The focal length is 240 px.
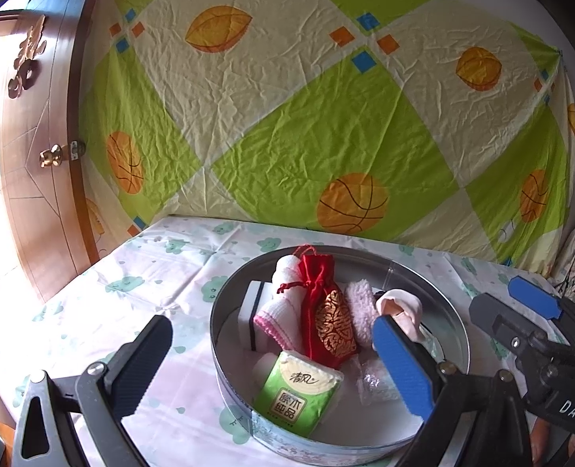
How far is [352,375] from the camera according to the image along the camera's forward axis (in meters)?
0.195

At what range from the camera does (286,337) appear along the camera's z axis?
192mm

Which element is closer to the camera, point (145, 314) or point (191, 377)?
point (191, 377)

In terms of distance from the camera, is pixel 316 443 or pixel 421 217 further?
pixel 421 217

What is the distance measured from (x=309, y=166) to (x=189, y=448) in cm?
46.6

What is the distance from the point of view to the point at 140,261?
0.372m

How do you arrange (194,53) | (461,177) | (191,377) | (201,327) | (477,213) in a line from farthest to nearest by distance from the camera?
(477,213) > (461,177) > (194,53) > (201,327) > (191,377)

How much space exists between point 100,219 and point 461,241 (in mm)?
1057

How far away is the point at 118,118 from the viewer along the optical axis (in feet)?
1.445

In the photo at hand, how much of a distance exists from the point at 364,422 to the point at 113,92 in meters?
0.769

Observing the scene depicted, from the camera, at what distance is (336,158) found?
1.450ft

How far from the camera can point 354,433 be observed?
149mm

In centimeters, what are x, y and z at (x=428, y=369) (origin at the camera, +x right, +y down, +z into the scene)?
(5.1, 4.7, 6.5)

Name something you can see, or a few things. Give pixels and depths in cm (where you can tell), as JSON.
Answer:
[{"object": "wooden door", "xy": [37, 168]}, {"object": "green tissue pack", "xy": [298, 393], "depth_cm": 14.1}, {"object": "red drawstring pouch", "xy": [324, 310], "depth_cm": 21.6}, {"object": "round metal tin", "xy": [453, 326], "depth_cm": 20.8}, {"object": "fluffy pink cloth", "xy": [360, 308], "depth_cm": 21.7}]

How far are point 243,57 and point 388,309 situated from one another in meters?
0.481

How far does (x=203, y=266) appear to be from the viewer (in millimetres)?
381

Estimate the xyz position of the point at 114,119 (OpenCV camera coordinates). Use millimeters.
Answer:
(-426, -297, 441)

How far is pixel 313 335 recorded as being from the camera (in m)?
0.198
